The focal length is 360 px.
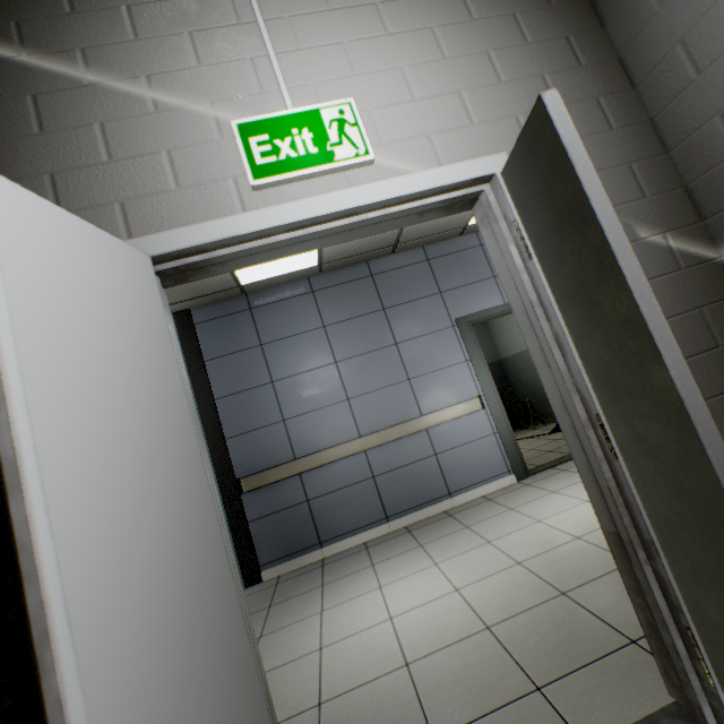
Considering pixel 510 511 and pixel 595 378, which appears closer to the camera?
pixel 595 378

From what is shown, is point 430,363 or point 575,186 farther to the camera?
point 430,363

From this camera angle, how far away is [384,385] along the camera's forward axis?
4.56 metres

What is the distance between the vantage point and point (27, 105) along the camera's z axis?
4.30 ft

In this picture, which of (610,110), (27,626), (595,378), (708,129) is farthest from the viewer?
(610,110)

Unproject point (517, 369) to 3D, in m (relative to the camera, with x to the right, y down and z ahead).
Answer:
(3.51, 0.17, 8.18)

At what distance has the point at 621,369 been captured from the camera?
112 cm

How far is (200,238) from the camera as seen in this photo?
1.26 meters

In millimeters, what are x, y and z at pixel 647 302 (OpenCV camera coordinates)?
(763, -159, 967)

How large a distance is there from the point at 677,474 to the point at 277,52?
204cm

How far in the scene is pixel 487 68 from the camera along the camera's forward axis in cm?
155

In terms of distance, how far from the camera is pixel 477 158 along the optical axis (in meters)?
1.43

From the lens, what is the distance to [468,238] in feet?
16.6

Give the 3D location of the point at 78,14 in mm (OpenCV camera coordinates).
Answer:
(-1097, -1347, 1401)

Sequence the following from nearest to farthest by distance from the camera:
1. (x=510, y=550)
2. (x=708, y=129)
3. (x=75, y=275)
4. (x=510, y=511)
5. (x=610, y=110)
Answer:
(x=75, y=275) → (x=708, y=129) → (x=610, y=110) → (x=510, y=550) → (x=510, y=511)

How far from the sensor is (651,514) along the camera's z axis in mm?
1212

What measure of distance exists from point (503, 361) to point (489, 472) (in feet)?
15.5

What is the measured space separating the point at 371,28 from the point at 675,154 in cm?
140

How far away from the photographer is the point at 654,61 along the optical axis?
151 centimetres

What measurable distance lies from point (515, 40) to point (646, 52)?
0.54m

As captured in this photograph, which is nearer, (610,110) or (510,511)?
(610,110)

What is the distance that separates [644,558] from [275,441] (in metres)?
3.65

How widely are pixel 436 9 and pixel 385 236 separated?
2.75 m
